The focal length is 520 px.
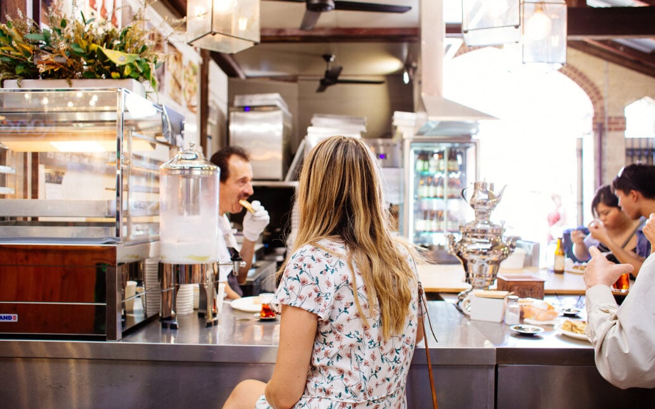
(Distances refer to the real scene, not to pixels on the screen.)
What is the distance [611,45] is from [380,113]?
3842 mm

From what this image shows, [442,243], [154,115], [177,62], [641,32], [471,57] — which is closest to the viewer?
[154,115]

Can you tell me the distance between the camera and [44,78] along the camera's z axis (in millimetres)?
2071

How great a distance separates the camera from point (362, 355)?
142 cm

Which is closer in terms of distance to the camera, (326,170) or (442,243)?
(326,170)

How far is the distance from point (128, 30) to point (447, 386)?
73.0 inches

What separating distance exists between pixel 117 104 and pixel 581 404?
2044 mm

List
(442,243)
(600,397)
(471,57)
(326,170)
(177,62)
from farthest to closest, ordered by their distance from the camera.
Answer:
1. (471,57)
2. (442,243)
3. (177,62)
4. (600,397)
5. (326,170)

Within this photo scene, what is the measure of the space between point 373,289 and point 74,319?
1200mm

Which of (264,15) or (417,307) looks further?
(264,15)

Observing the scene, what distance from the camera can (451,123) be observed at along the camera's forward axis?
546cm

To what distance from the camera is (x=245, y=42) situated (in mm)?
2895

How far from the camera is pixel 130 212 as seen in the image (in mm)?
2030

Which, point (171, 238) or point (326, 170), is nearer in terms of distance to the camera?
point (326, 170)

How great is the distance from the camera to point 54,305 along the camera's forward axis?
1942 millimetres

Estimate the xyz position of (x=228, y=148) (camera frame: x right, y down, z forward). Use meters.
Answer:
(-0.61, -0.35, 3.17)

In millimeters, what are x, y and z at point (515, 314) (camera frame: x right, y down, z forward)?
(816, 478, 2238)

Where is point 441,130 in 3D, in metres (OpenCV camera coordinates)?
(1.30, -0.84, 5.86)

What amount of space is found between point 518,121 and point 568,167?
117 centimetres

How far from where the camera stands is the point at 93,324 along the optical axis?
191cm

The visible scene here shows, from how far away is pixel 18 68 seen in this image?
202 centimetres

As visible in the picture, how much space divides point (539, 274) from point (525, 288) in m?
1.58

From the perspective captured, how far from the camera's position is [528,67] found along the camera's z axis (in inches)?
140
